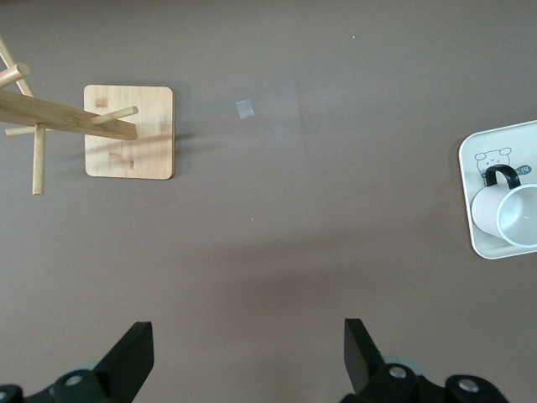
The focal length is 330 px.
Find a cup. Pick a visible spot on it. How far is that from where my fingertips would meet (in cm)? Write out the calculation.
Where the fingertips would meet: pixel (250, 328), depth ≈ 16.4 cm
Cup: pixel (512, 220), depth ≈ 54.7 cm
Forward = object depth − fingertip depth = 54.7 − 16.4 = 38.3 cm
Right of the fingertips ≈ 42.0 cm
Down from the fingertips ≈ -3.6 cm
Total distance = √(forward² + right² + down²) = √(38.3² + 42.0² + (-3.6)²) = 57.0 cm
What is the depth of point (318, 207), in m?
0.575
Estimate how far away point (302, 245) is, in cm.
58.4
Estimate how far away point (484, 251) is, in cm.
56.1
